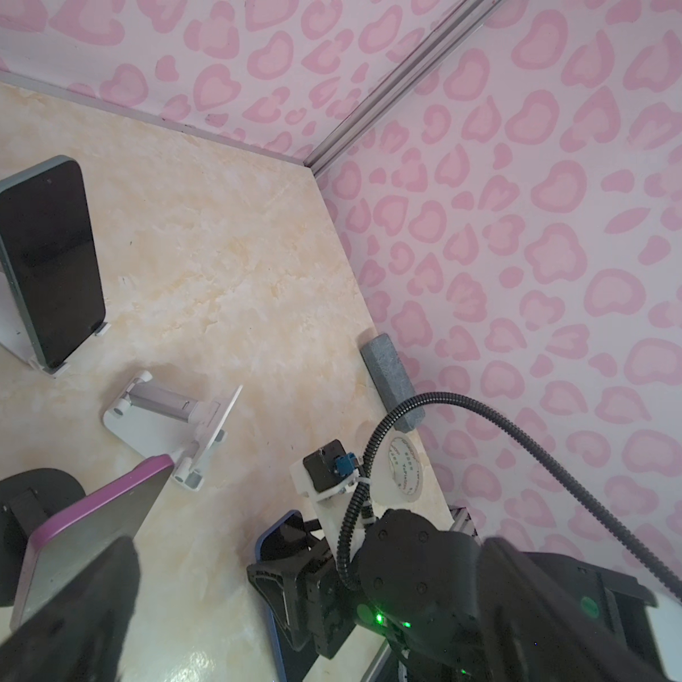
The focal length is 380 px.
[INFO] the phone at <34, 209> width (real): 0.07 m.
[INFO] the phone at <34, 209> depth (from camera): 0.24 m.
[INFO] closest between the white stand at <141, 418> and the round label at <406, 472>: The white stand.
